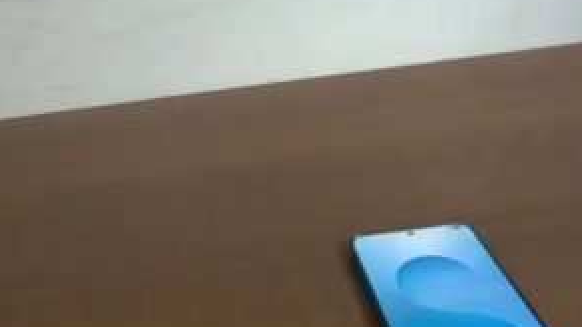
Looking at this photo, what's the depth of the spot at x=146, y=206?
about 455 mm
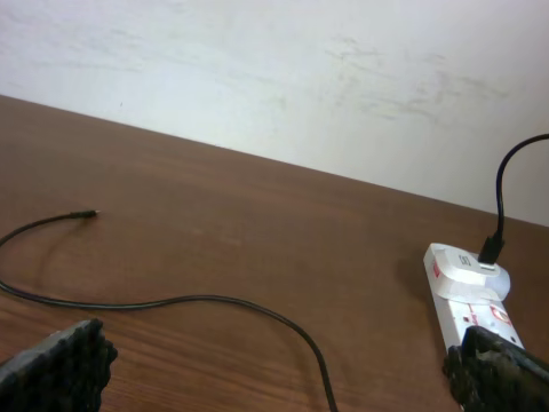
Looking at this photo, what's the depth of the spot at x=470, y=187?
about 600 mm
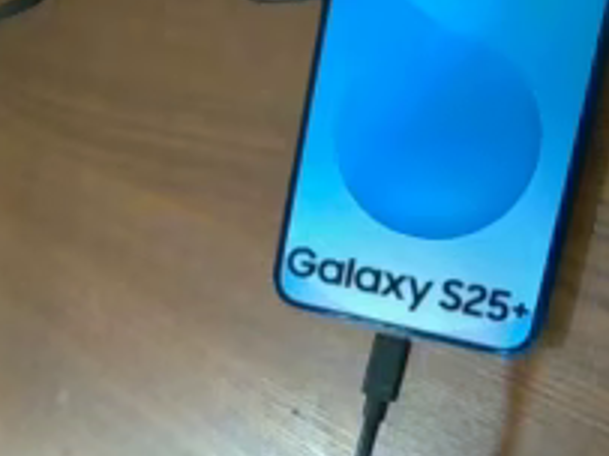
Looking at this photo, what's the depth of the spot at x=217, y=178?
about 400 mm
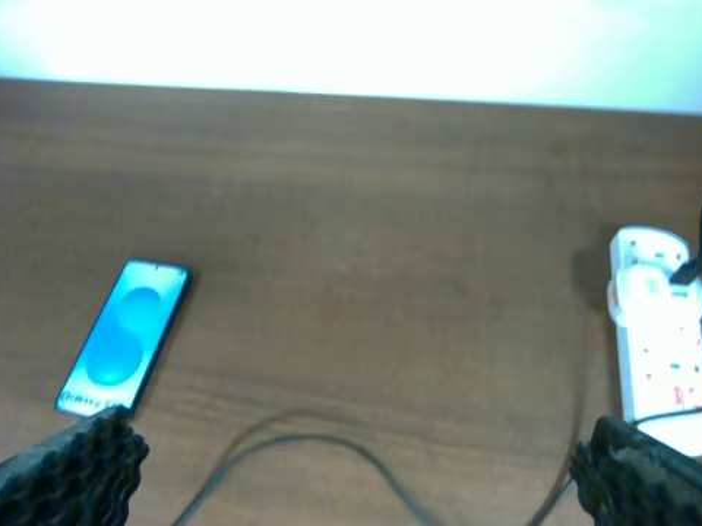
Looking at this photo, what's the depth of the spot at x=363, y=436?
about 406 mm
